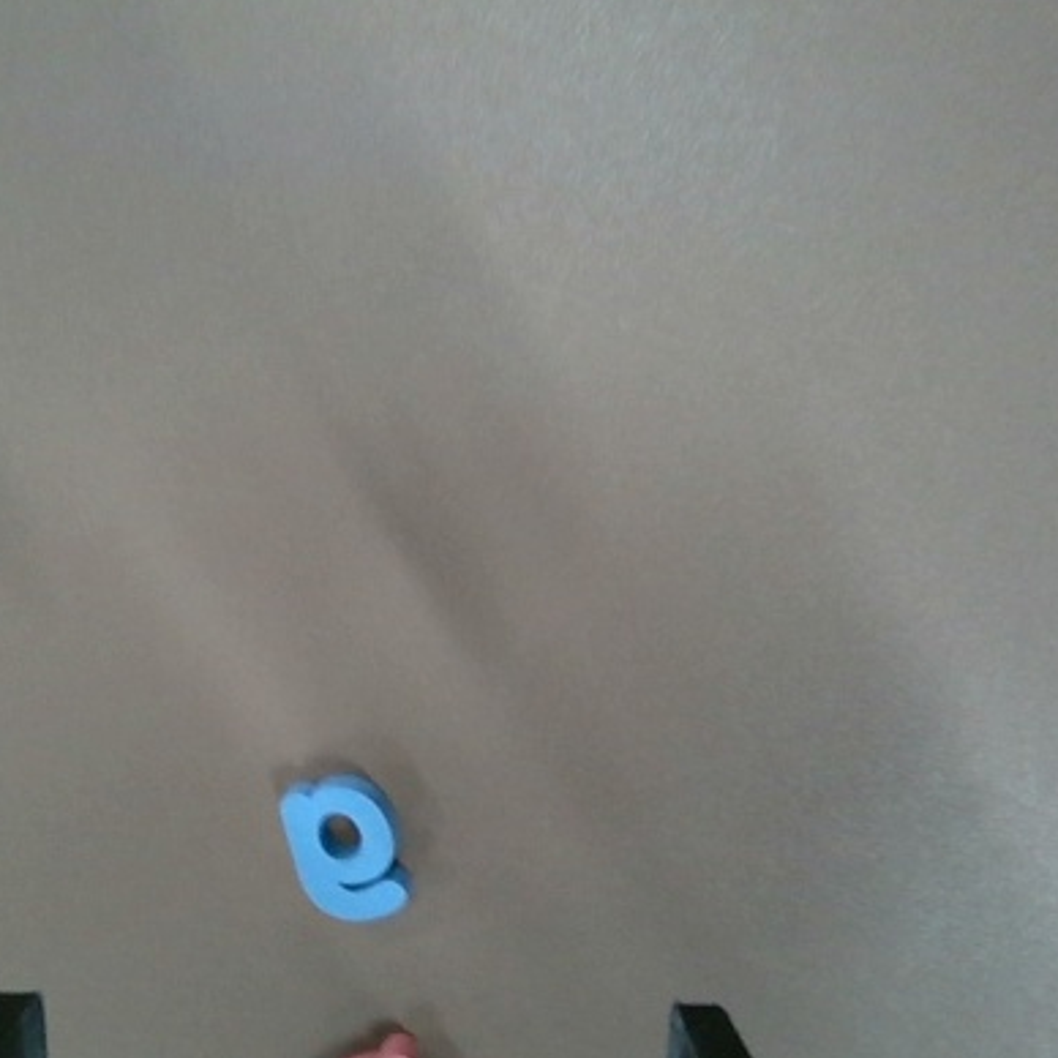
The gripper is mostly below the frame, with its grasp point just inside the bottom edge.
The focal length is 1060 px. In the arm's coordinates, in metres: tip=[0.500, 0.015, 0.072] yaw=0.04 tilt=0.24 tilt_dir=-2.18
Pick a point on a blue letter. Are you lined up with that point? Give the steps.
Blue letter: pixel (353, 879)
Spot straight below the gripper: (430, 832)
Gap right in the image ≈ -0.016 m
Gap up in the image ≈ -0.008 m
Image right, in the arm's axes = (cos(yaw), sin(yaw)) = (cos(0.04), sin(0.04)) = (0.999, 0.040)
Image up, in the arm's axes = (-sin(yaw), cos(yaw)) = (-0.040, 0.999)
Move = gap right × image right + gap up × image up = -0.016 × (0.999, 0.040) + (-0.008) × (-0.040, 0.999) = (-0.016, -0.009) m
Goal = tip + move = (0.500, 0.015) + (-0.016, -0.009) = (0.484, 0.006) m
Distance to move = √((-0.016)² + (-0.009)²) = 0.018 m
Lined up (within 0.02 m)? 0.018 < 0.02, so yes
